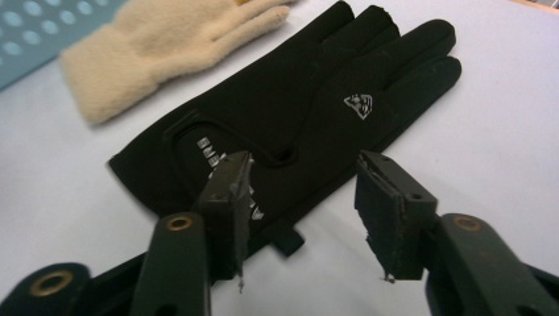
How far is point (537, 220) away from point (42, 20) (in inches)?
13.23

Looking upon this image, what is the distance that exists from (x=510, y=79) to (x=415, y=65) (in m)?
0.063

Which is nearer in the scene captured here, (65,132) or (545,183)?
(545,183)

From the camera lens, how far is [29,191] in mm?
174

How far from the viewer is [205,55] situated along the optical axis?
19.9cm

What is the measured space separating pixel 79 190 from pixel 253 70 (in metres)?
0.126

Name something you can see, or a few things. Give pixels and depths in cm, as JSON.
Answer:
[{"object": "black fabric glove", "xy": [297, 111], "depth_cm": 15.7}]

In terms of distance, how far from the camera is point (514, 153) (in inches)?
5.89

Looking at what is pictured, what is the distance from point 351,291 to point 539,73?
0.573 ft

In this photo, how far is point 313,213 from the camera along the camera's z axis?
14.6 cm

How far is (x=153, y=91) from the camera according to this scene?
0.635 ft

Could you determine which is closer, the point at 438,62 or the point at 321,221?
the point at 321,221

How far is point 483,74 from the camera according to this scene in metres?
0.178

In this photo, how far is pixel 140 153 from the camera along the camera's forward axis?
0.146m

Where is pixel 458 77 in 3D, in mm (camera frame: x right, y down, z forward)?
(107, -48, 170)

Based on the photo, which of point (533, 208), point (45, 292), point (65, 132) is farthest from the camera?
point (65, 132)

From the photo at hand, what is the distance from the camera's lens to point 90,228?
0.157 m

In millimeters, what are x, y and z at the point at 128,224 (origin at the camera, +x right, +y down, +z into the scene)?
(-82, 37, 156)
